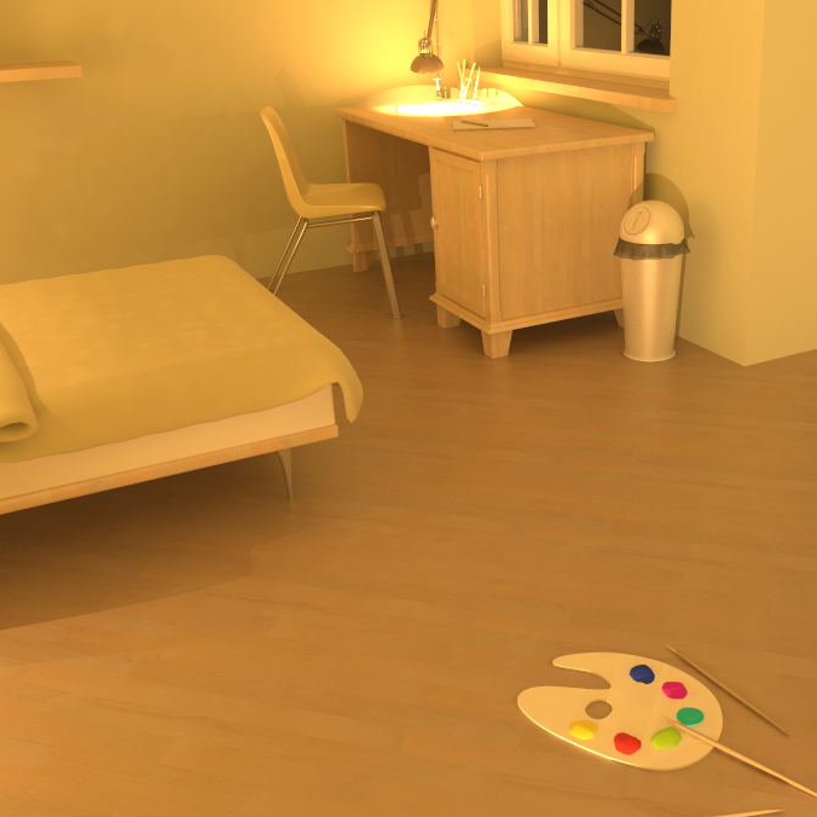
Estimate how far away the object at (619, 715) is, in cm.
197.6
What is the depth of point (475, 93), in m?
4.596
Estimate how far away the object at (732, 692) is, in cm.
201.3
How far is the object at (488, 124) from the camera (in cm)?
399.2
